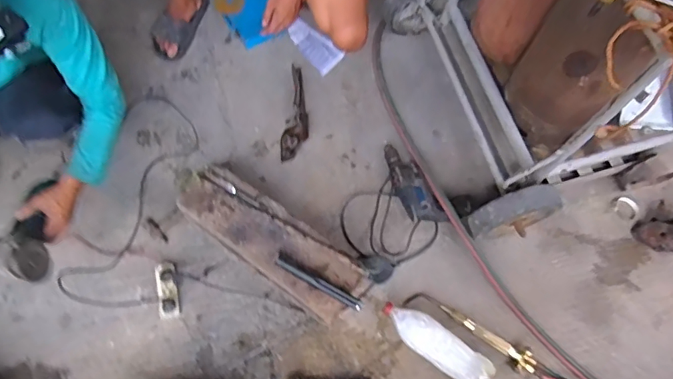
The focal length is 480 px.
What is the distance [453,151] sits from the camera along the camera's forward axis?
4.819 feet

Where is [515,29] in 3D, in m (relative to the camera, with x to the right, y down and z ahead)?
(0.487, -0.438, 1.303)

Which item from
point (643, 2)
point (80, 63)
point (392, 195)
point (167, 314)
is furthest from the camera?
point (392, 195)

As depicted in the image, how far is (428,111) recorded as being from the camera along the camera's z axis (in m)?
1.517

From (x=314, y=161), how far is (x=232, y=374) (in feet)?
2.075

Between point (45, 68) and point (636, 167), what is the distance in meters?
1.599

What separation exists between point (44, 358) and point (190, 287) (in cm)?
42.1

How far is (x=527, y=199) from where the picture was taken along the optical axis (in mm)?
1179

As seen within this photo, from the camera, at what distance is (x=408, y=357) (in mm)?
1247

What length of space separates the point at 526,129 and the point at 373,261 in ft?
1.866

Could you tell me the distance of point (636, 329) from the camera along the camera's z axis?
131.3 cm

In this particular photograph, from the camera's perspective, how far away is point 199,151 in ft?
4.772

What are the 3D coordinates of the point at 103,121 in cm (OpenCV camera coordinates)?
(-57.4, -16.9, 117.9)

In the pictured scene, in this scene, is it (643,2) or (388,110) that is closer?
(643,2)

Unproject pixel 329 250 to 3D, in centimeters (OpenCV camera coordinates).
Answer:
(-1.7, 15.0, 117.0)

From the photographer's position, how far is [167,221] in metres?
1.368

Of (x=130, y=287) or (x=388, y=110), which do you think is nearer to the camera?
(x=130, y=287)

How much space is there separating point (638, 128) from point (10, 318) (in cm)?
190.0

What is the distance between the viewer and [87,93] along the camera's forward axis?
1138 mm

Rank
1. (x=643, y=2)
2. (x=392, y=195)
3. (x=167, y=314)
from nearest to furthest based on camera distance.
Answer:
(x=643, y=2)
(x=167, y=314)
(x=392, y=195)

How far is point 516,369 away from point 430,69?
0.947 metres

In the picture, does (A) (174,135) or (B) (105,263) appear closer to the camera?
(B) (105,263)

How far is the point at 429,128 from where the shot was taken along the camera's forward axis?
1.490 m
